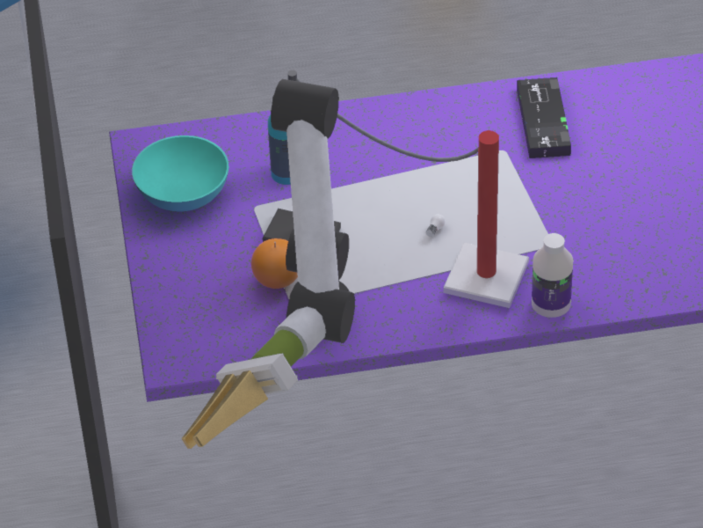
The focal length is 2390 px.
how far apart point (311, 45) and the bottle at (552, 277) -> ~6 feet
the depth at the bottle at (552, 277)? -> That's 11 feet.
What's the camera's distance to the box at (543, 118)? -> 12 feet, roughly.
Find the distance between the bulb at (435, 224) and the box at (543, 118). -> My estimate is 1 foot.
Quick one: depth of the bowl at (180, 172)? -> Looks like 12 feet.
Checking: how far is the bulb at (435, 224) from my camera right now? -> Estimated at 12 feet.
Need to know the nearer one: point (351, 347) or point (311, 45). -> That would be point (351, 347).
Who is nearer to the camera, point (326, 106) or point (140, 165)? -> The closer one is point (326, 106).
